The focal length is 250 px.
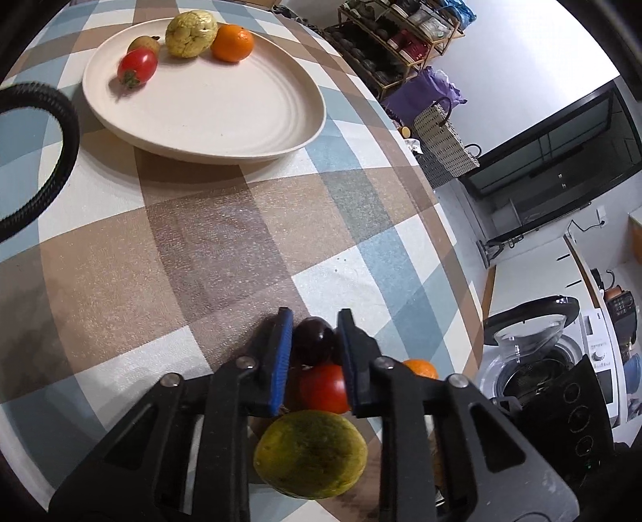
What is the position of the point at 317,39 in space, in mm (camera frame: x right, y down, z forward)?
(6, -465, 392)

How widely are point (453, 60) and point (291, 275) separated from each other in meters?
1.993

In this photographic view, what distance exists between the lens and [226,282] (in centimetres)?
13.8

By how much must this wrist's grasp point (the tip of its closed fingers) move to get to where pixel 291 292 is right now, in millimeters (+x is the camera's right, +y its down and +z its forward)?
(-16, -8, 31)

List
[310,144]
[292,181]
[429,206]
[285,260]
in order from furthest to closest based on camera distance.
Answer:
[429,206], [310,144], [292,181], [285,260]

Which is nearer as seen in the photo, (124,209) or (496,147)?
(124,209)

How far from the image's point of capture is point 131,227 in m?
0.111

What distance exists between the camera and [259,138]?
7.42 inches

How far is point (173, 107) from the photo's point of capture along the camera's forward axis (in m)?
0.145

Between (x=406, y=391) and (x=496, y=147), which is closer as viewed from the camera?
(x=406, y=391)

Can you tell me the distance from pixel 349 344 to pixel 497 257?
2.931 m

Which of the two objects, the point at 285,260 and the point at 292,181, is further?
the point at 292,181

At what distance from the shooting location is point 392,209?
27.6cm

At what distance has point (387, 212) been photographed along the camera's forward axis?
0.266 metres

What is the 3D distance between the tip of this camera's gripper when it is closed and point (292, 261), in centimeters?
5.1

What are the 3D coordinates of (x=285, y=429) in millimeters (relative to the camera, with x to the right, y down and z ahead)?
(-14, 82, 92)

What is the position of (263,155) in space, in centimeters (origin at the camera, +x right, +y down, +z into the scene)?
(-3.1, -5.9, 14.1)

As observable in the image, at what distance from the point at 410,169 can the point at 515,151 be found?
2.528m

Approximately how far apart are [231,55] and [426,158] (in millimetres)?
1144

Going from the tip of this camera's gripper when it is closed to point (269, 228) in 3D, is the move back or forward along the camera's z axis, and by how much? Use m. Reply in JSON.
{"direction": "forward", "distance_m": 0.038}

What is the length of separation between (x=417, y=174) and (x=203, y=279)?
0.363 m

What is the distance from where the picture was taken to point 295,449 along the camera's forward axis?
8.2 cm

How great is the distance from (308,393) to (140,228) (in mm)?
133

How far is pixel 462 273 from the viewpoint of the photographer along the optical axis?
0.349 meters

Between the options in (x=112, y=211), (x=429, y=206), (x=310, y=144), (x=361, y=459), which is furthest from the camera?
(x=429, y=206)

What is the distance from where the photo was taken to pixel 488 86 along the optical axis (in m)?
1.108

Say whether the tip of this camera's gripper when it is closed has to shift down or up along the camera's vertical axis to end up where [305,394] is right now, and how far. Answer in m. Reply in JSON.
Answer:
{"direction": "down", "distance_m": 0.046}
